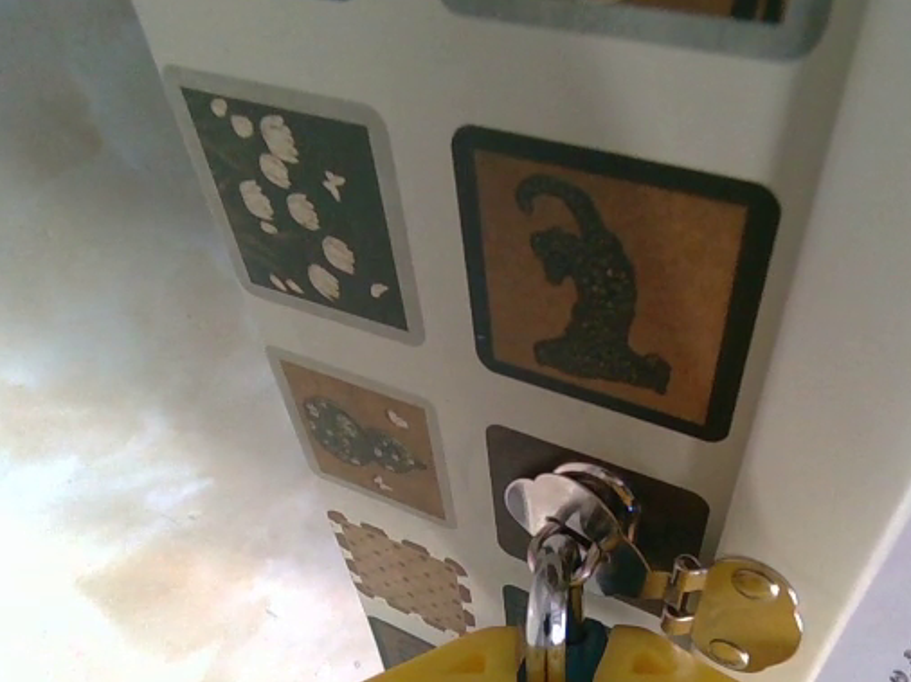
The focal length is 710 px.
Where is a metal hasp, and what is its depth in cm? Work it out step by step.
Location: (735, 607)
Edges: (507, 488), (800, 635)
Size in the image = √((800 - 507)² + (635 - 488)²) = 328 px
Physical size ≈ 3.8 cm
Depth = focal length · physical size / size in the image = 710 · 3.8 / 328 = 8.2 cm
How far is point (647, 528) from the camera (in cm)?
8.1
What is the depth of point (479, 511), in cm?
9.6
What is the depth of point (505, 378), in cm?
7.7
